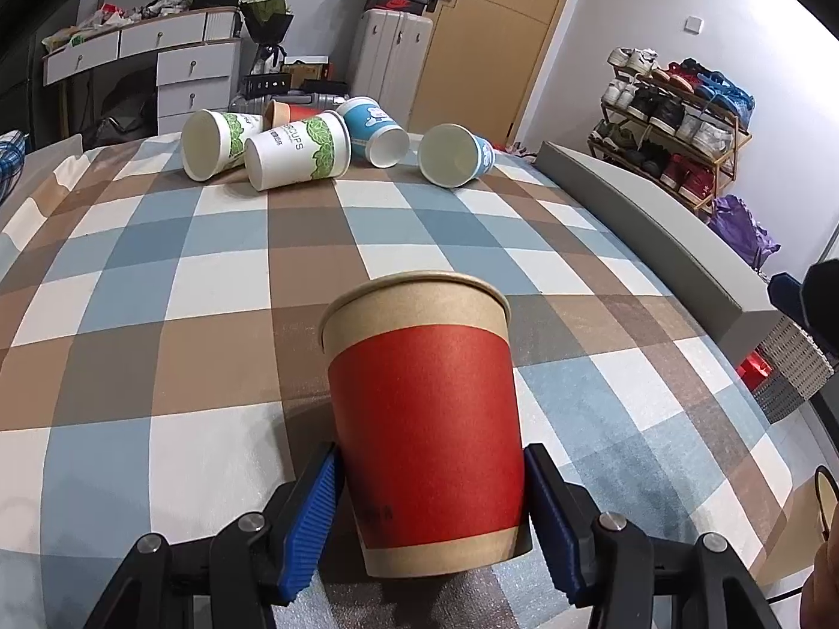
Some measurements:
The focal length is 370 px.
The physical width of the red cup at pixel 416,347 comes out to 5 cm.
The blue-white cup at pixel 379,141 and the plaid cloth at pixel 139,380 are 32 cm apart.
